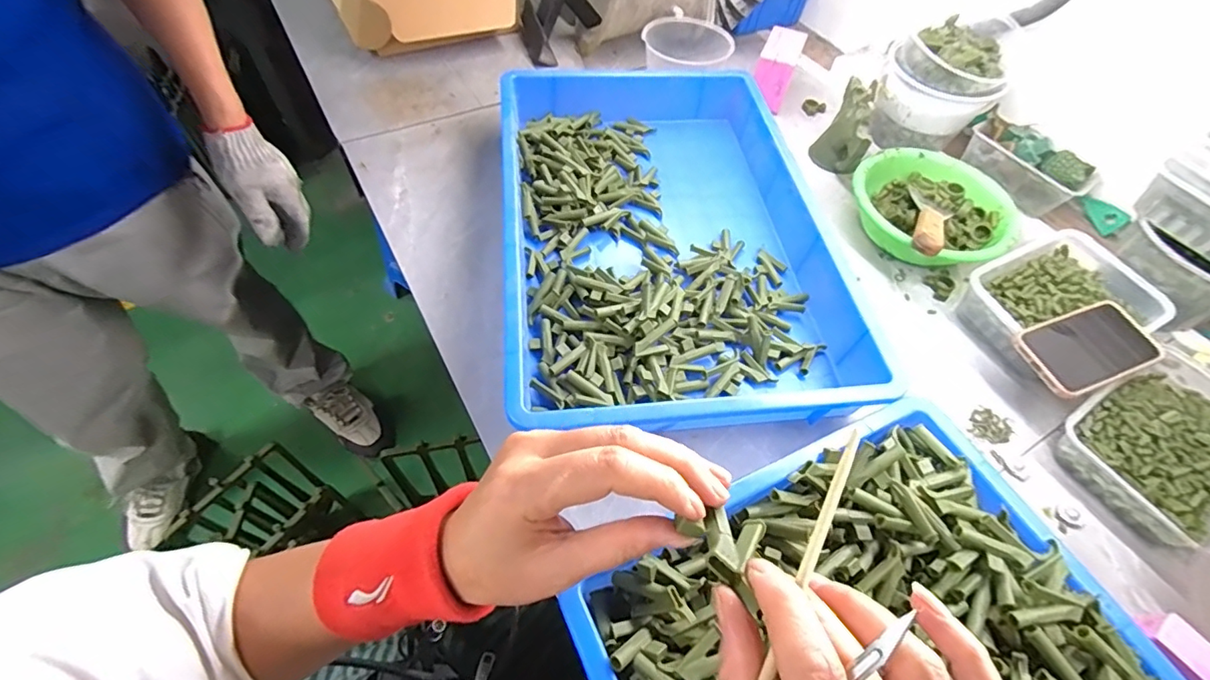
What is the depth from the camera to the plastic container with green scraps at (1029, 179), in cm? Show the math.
Opposite edges: (967, 142), (1086, 192)
Physical size across the line of sight: about 18.9 cm
Size in the image = sqrt((1086 - 967)^2 + (192 - 142)^2) = 129 px
Focal length: about 510 px
Distance from the camera = focal length * physical size / size in the image = 510 * 18.9 / 129 = 74.7 cm
